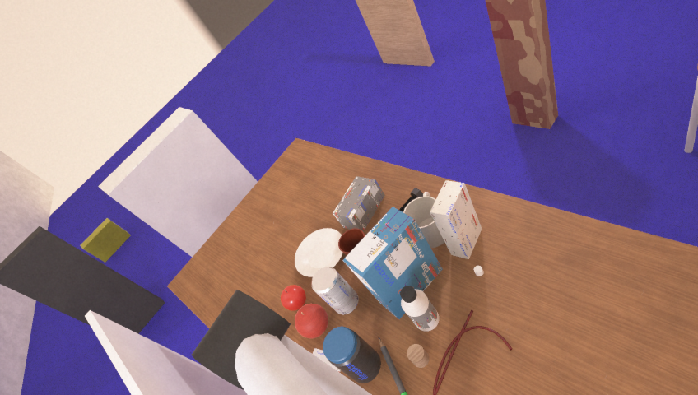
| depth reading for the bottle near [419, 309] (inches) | 31.9 |
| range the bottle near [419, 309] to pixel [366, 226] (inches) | 14.1 |
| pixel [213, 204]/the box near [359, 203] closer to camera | box near [359, 203] |
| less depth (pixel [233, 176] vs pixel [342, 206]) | pixel [342, 206] |
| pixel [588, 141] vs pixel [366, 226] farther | pixel [588, 141] |
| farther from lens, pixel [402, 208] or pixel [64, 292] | pixel [64, 292] |
